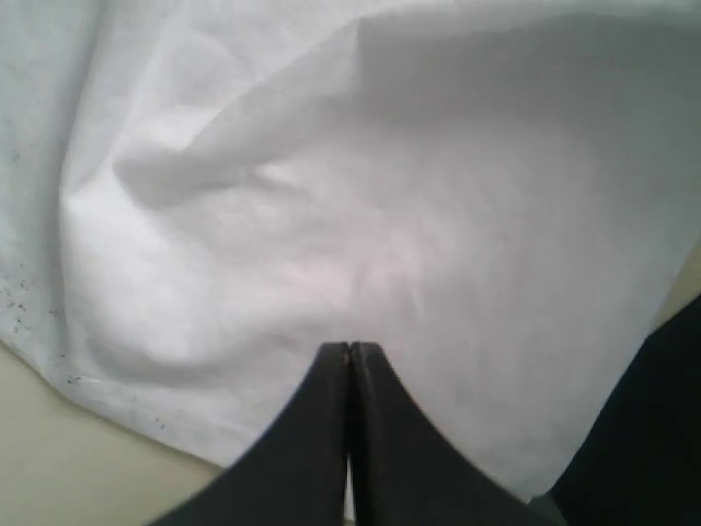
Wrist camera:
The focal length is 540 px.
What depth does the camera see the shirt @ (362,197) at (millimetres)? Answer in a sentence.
Relative to the camera, the shirt @ (362,197) sits at a depth of 227 mm.
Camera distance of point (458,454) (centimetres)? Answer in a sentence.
From the lens, point (458,454) is about 7.6 cm away.
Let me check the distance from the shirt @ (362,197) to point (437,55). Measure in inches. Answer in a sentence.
The shirt @ (362,197) and point (437,55) are 2.5 in apart.
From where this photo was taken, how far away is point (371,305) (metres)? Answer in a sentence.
Point (371,305) is at a depth of 0.234 m.
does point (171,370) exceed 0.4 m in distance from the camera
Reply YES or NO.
NO
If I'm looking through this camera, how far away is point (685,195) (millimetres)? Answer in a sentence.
The estimated depth of point (685,195) from the camera is 225 mm.
